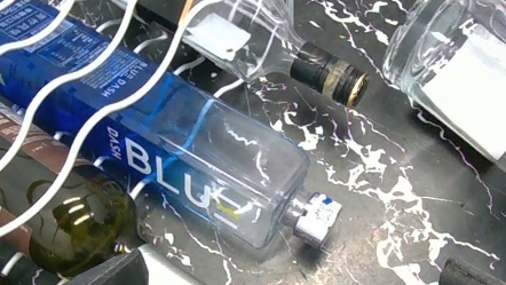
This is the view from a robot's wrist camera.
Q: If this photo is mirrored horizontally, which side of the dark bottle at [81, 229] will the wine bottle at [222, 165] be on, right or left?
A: left
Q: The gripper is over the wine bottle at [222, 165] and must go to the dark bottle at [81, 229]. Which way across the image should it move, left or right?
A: left
